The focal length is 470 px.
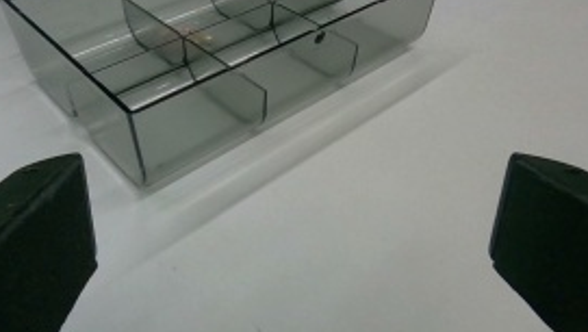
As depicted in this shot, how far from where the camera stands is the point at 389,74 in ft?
0.874

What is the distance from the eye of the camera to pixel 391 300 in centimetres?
16.3

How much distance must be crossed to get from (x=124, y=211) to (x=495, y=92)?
19.8 centimetres

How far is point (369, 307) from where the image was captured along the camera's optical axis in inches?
6.30

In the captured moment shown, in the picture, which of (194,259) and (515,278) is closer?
(515,278)

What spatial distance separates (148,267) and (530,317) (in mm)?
134

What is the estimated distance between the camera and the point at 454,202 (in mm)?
198

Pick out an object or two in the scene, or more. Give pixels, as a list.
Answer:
- box [235,57]

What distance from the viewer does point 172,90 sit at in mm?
233

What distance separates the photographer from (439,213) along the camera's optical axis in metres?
0.194

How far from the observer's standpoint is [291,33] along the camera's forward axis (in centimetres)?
27.5

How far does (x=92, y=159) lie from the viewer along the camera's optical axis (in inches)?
8.01

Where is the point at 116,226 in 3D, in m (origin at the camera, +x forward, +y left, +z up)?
(0.179, 0.070, -0.024)

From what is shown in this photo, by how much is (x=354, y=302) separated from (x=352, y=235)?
30 mm

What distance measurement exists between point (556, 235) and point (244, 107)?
140 millimetres

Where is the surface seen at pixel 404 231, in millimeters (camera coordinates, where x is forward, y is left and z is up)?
(186, -43, -26)

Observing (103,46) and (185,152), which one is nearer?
(185,152)
